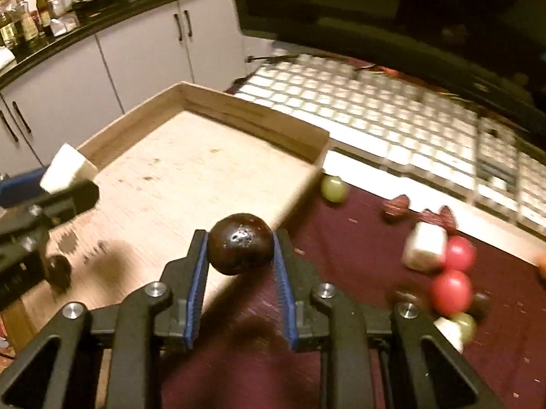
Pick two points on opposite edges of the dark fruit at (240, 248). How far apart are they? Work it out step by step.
Real size ≈ 2.3 cm
Edges: (230, 215), (248, 270)
Size in pixels = sqrt((248 - 230)^2 + (270 - 215)^2) = 58 px
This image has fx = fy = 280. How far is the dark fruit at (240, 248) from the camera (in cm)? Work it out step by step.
Depth = focal length * real size / size in pixels = 280 * 2.3 / 58 = 11.1 cm
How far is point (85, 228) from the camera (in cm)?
22.4
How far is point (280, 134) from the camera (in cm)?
26.8
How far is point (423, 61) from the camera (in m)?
0.261
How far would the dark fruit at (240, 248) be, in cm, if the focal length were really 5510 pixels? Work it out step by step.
Depth = focal length * real size / size in pixels = 5510 * 2.3 / 58 = 218.5 cm
